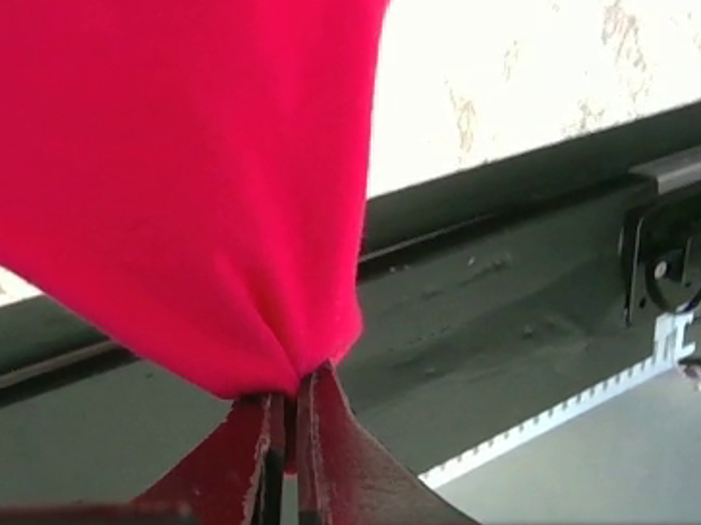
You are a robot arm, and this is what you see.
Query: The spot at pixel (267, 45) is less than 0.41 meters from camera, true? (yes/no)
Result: yes
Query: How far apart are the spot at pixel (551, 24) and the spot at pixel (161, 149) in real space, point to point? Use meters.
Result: ~0.201 meters
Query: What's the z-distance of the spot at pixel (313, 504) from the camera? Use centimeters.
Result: ~8.0 centimeters
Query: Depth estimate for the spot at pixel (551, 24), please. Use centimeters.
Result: ~34.0 centimeters
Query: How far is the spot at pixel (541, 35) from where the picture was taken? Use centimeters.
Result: ~33.8 centimeters
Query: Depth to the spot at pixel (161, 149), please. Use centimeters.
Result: ~21.7 centimeters
